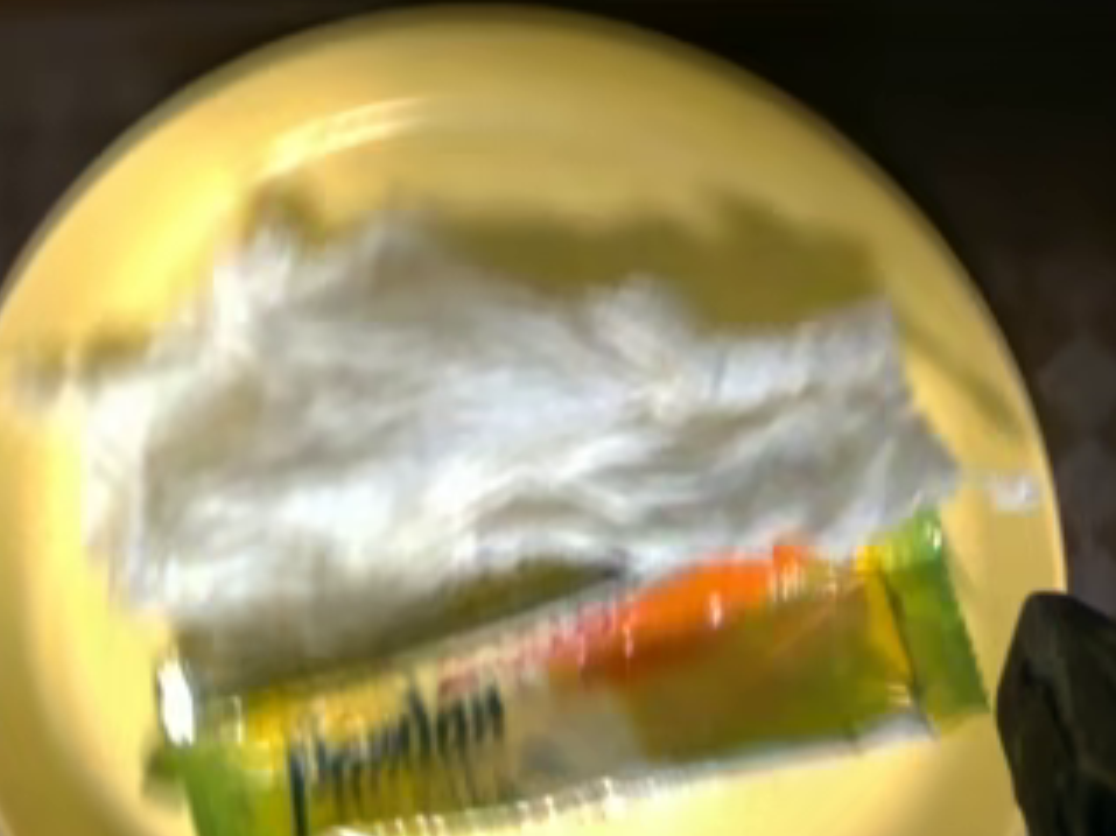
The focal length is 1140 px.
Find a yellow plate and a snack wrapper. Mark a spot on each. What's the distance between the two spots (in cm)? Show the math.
Yellow plate: at (589, 145), depth ≈ 19.8 cm
Snack wrapper: at (774, 652), depth ≈ 18.4 cm
Gap across the image ≈ 8.9 cm
Depth gap = 19.8 - 18.4 = 1.4 cm
Distance = √(gap across the image² + depth gap²) = √(8.9² + 1.4²) = 9.0 cm
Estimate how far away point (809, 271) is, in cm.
18.5
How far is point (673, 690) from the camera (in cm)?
18.5
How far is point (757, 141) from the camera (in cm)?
18.5
